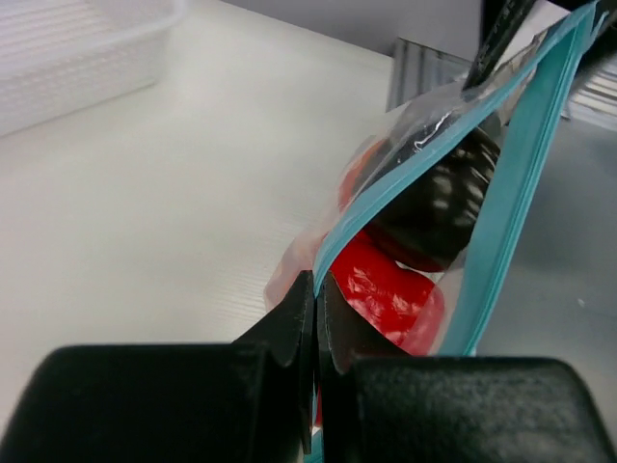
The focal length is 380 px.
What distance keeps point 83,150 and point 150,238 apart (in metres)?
0.132

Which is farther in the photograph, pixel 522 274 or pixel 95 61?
pixel 522 274

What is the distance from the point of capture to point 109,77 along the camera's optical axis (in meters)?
0.404

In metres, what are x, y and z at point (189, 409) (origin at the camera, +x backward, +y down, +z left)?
(-0.031, 0.015, 0.010)

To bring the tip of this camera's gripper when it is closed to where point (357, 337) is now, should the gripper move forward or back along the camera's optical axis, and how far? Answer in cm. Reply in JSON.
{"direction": "back", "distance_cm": 6.6}

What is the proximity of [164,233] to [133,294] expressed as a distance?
2.66 inches

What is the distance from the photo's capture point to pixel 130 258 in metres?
0.363

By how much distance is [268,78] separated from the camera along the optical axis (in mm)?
519

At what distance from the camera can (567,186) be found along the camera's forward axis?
545 millimetres

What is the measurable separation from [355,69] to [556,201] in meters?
0.347

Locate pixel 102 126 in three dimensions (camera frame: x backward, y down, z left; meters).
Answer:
(-0.425, -0.120, 0.240)

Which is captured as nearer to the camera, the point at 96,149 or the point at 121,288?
the point at 121,288

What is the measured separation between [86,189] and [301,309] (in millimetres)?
372

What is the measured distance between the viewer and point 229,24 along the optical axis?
1.819 ft

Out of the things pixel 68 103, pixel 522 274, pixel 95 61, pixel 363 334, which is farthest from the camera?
pixel 522 274

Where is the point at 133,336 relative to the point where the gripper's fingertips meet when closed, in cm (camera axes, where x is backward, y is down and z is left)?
(-18.3, 7.3, 16.1)

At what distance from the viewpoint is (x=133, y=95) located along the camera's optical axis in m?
0.455

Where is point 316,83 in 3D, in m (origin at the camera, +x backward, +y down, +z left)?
(-0.535, -0.212, -0.005)

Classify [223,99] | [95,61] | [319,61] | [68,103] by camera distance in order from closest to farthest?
[95,61]
[68,103]
[223,99]
[319,61]

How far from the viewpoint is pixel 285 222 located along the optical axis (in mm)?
419

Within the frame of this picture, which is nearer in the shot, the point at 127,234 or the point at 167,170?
the point at 127,234

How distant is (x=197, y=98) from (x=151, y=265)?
22.9cm

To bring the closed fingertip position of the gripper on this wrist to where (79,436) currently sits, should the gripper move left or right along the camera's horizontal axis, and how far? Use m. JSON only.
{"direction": "left", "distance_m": 0.020}

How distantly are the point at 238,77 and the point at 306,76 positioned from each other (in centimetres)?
9.6

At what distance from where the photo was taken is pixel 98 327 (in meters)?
0.329

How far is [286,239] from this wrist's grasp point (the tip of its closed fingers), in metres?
0.262

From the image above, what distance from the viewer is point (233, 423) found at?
0.031m
